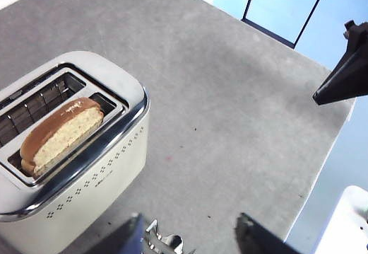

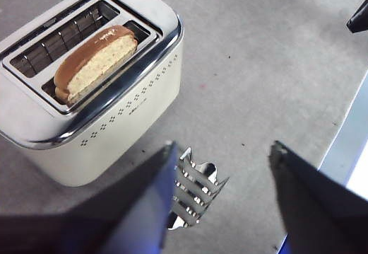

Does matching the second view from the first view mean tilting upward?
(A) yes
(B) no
B
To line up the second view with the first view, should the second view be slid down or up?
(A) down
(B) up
A
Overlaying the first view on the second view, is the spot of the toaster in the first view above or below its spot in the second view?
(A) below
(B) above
A
